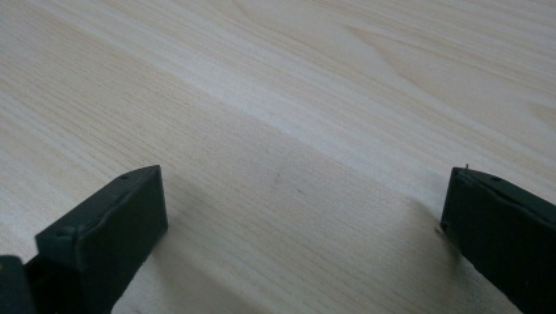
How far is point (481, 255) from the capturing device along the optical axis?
0.239 feet

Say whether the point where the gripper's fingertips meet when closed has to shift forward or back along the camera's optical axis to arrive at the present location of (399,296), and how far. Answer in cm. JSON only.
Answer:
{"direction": "back", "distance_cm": 2.2}

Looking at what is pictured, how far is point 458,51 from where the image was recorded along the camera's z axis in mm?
139

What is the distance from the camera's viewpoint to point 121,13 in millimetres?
149

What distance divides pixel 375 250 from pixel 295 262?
28 mm

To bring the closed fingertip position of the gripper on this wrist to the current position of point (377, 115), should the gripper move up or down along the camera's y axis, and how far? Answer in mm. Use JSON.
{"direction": "up", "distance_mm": 24}

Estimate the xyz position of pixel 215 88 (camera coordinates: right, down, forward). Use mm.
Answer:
(-27, -31, 127)

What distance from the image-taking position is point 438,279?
0.304ft

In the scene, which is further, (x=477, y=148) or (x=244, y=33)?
(x=244, y=33)

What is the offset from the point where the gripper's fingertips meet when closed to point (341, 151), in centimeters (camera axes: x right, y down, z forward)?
(1.7, -0.9, 0.1)

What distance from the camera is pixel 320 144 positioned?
115 mm

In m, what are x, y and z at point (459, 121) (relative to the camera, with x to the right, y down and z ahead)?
(0.078, -0.015, 0.121)

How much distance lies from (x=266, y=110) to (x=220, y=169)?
33mm

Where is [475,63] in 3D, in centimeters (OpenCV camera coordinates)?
(9.5, -4.5, 13.6)

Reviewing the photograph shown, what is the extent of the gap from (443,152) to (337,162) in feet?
0.144

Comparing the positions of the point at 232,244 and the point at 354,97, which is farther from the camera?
the point at 354,97

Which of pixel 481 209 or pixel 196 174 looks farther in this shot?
pixel 196 174

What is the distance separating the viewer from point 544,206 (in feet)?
0.206

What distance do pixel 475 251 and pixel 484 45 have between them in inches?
4.61

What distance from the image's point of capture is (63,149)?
0.112 m

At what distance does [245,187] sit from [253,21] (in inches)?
3.60

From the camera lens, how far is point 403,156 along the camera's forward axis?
11.3 centimetres

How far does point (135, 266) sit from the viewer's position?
0.070 m

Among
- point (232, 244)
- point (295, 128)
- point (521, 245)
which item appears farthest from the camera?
point (295, 128)

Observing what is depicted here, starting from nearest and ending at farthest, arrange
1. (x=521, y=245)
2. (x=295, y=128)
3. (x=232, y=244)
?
(x=521, y=245) < (x=232, y=244) < (x=295, y=128)

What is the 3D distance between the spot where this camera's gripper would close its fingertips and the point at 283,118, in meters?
0.025
